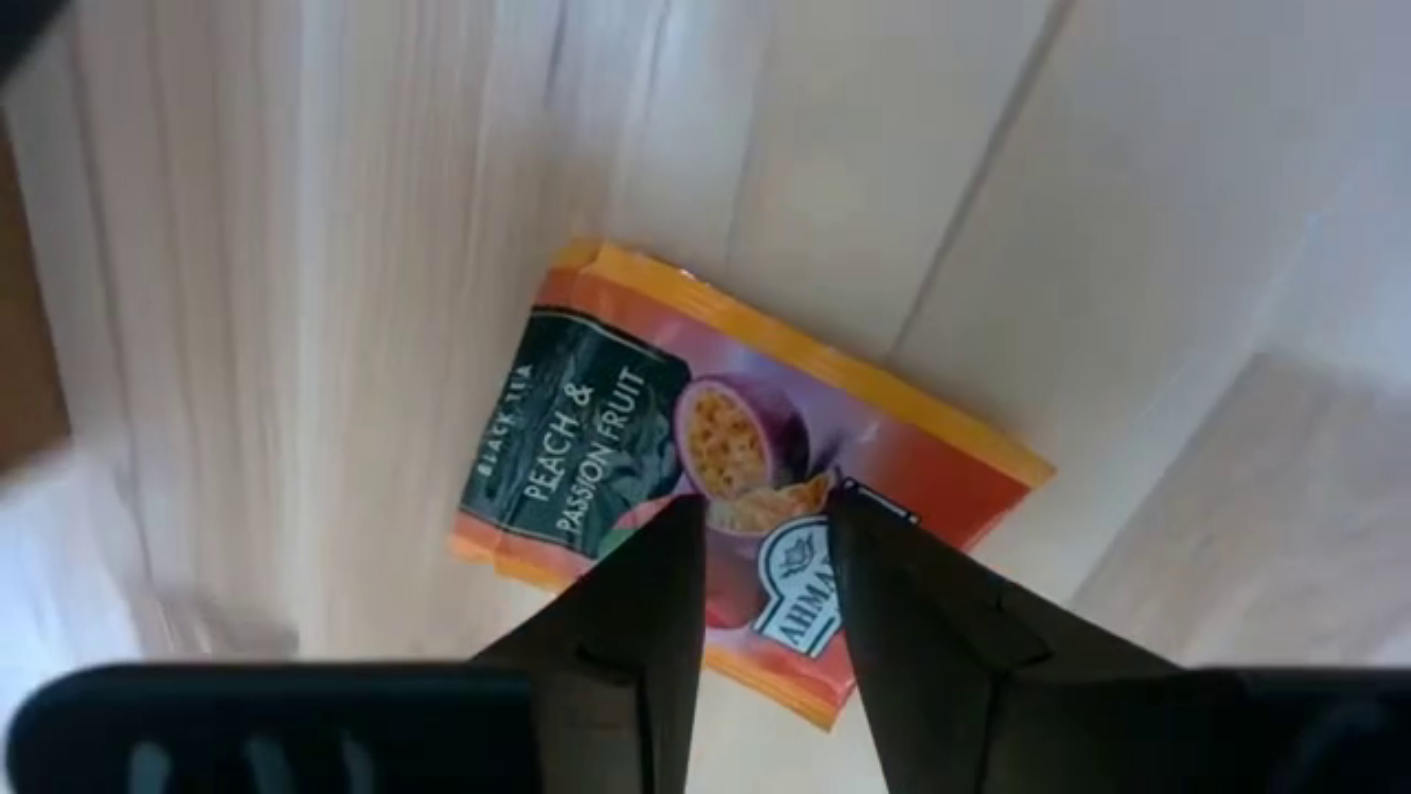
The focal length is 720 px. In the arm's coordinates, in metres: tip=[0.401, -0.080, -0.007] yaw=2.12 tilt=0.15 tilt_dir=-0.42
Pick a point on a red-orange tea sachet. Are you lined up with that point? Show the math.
Red-orange tea sachet: at (728, 497)
Going straight down, the gripper lands at: (775, 528)
Offset right in the image ≈ -0.007 m
Offset up in the image ≈ 0.010 m
Image right, in the arm's axes = (cos(yaw), sin(yaw)) = (cos(2.12), sin(2.12)) = (-0.522, 0.853)
Image up, in the arm's axes = (-sin(yaw), cos(yaw)) = (-0.853, -0.522)
Move = offset right * image right + offset up * image up = -0.007 * (-0.522, 0.853) + 0.010 * (-0.853, -0.522) = (-0.005, -0.011) m
Goal = tip + move = (0.401, -0.080) + (-0.005, -0.011) = (0.396, -0.091) m
Distance to move = sqrt((-0.005)^2 + (-0.011)^2) = 0.012 m
Lined up (within 0.02 m)? 0.012 < 0.02, so yes
